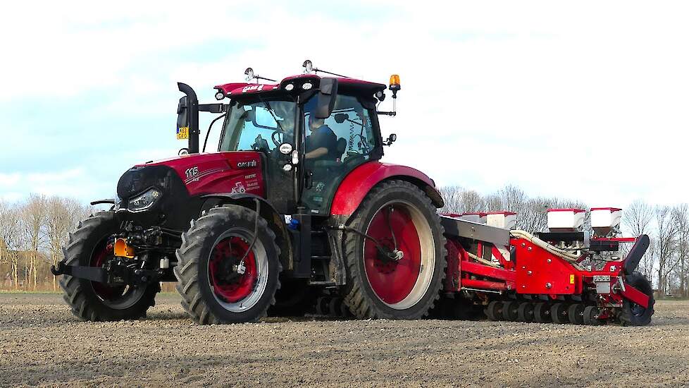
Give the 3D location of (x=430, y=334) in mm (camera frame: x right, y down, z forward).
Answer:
(846, 1378, 8477)

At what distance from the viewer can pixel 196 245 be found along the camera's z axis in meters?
8.75

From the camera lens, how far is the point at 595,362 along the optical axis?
7219 millimetres

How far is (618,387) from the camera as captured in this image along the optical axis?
20.1 ft

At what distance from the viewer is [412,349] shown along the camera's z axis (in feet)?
24.4

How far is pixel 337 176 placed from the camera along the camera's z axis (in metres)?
10.7

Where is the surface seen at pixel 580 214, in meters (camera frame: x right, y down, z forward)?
(3.32, 0.28, 12.17)

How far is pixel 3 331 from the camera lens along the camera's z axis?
28.4 ft

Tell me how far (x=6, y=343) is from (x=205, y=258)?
2061mm

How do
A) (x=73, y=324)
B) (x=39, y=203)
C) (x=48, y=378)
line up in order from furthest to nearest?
(x=39, y=203) > (x=73, y=324) > (x=48, y=378)

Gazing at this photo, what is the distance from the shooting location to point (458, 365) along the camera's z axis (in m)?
6.79

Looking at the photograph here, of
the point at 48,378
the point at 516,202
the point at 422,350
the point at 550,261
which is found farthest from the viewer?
the point at 516,202

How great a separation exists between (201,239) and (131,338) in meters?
1.41

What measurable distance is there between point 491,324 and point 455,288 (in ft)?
6.43

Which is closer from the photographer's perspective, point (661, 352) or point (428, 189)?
point (661, 352)

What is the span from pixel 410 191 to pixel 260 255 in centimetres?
252

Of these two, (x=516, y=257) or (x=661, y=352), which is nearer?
(x=661, y=352)

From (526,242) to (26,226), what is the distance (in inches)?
1862

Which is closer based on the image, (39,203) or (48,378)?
(48,378)

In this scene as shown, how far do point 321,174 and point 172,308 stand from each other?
4.51 metres

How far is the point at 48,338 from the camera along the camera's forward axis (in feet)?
25.5

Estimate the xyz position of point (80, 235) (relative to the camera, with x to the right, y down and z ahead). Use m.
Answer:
(-3.03, 0.48, 9.93)

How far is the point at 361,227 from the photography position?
10344 millimetres
